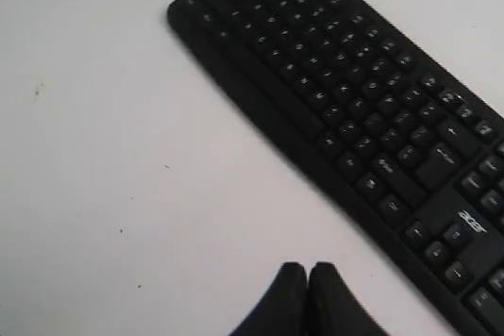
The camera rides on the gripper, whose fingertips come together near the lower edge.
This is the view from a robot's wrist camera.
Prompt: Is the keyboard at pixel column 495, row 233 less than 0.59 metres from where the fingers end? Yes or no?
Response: Yes.

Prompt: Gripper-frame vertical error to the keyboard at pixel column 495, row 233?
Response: Down by 0.077 metres.

